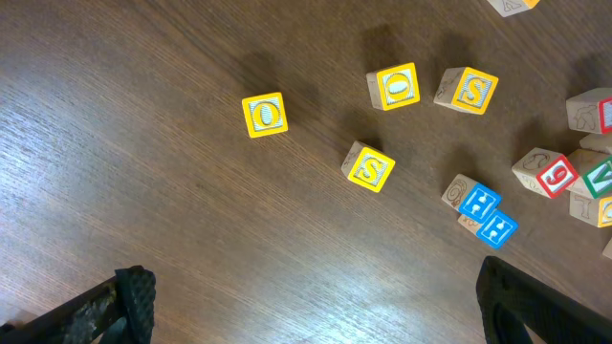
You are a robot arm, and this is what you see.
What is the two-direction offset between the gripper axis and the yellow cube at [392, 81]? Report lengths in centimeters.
Move the gripper 6.6 cm to the right and 3.0 cm up.
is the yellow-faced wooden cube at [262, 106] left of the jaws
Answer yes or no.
Yes.
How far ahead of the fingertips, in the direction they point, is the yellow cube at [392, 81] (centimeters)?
Something like 17.3 cm.
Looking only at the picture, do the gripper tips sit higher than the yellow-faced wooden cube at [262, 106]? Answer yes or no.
No.
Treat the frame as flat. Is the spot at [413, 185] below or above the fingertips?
The spot at [413, 185] appears above the fingertips in the frame.
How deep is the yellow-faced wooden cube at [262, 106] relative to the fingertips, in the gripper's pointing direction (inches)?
Roughly 6.4 in.
